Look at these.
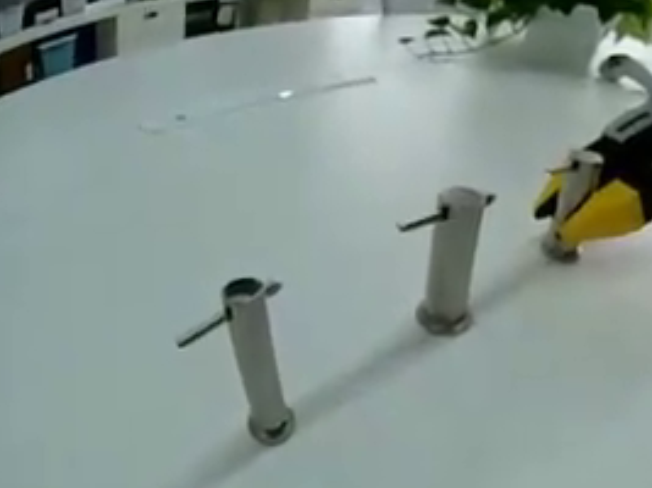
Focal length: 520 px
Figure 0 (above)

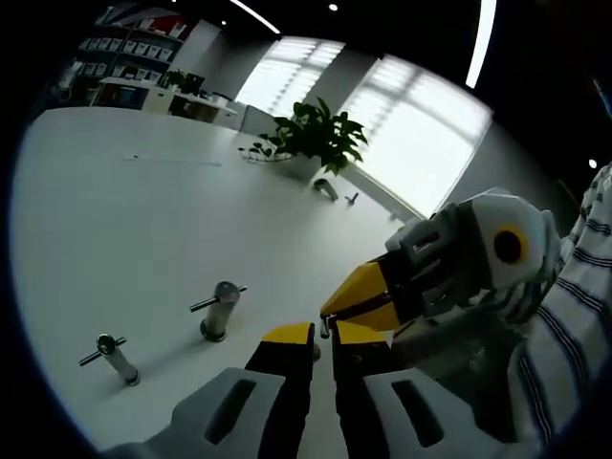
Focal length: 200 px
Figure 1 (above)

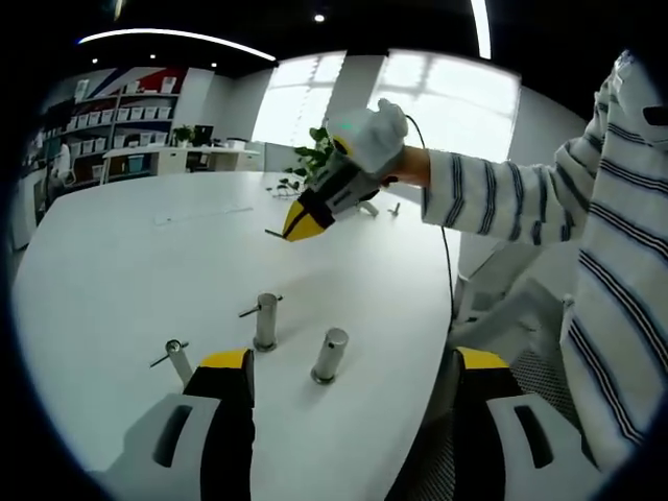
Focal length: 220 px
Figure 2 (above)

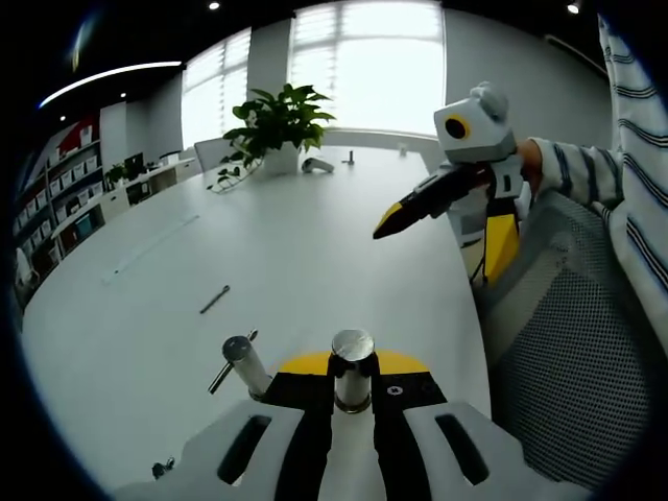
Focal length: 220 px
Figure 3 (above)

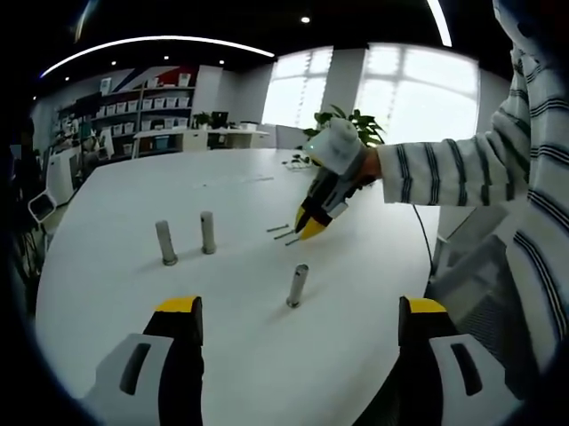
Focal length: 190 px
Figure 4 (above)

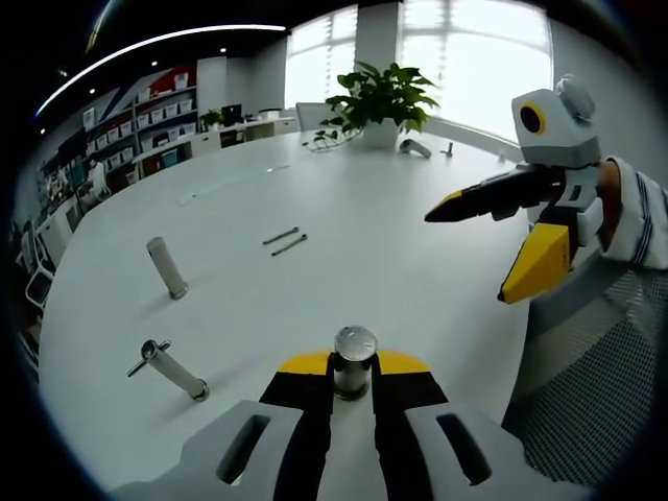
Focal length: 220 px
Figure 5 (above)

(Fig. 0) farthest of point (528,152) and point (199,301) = Point (528,152)
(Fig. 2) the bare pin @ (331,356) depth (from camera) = 7.0 in
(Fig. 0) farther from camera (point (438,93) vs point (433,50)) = Point (433,50)
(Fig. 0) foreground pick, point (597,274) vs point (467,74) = Point (597,274)
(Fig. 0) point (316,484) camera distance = 6.6 in
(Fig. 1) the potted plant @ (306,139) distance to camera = 30.2 in
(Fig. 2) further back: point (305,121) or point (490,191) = Point (305,121)
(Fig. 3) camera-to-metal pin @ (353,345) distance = 3.9 in
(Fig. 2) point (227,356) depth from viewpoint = 3.3 in
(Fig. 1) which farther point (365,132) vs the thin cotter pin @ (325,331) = Point (365,132)
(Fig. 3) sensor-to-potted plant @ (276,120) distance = 25.4 in
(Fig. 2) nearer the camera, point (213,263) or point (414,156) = Point (414,156)
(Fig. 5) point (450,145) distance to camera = 31.9 in
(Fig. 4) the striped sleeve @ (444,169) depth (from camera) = 8.5 in
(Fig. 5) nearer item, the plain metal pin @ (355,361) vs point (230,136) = The plain metal pin @ (355,361)
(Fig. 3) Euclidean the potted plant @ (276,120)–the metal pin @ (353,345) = 31.4 in
